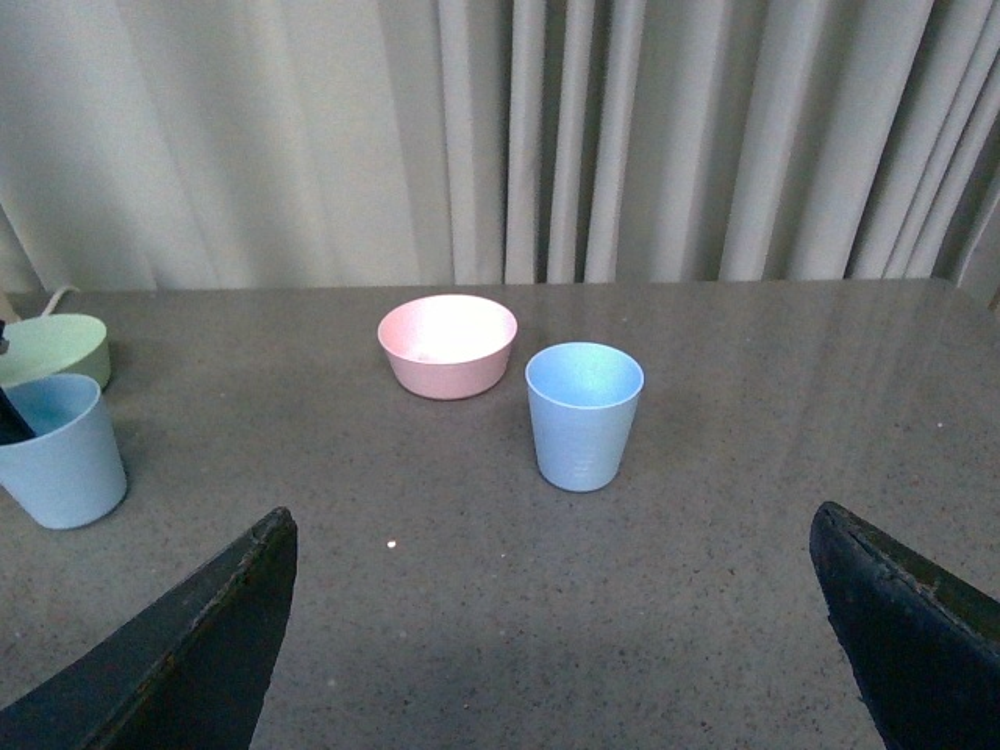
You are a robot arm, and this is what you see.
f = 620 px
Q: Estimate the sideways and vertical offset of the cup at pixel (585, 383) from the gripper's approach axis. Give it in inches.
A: right: 2.0, down: 6.1
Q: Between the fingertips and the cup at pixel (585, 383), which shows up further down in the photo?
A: the fingertips
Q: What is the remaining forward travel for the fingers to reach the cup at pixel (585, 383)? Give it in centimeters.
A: 31.0
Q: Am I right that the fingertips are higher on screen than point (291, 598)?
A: yes
